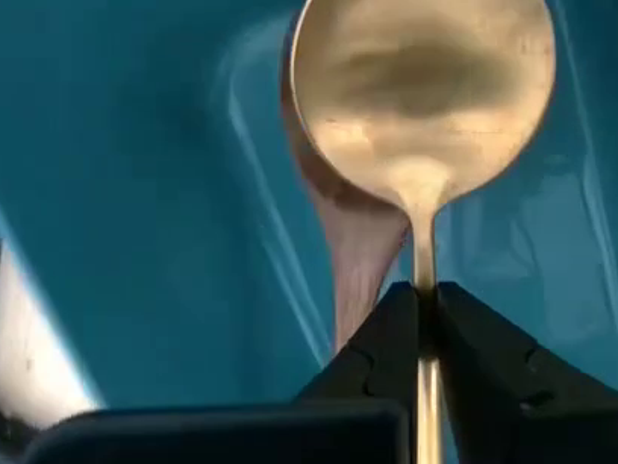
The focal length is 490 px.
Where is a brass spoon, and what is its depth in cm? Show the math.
Position in the image: (423, 52)
Edge pixels: (297, 26), (516, 155)
Size in the image = √((516 − 297)² + (155 − 26)²) = 254 px
Physical size ≈ 5.3 cm
Depth = focal length × physical size / size in the image = 490 × 5.3 / 254 = 10.2 cm
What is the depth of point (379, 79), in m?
0.10
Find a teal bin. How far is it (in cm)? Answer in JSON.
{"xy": [109, 40], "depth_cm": 11.1}
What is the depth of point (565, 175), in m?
0.15
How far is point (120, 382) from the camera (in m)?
0.12
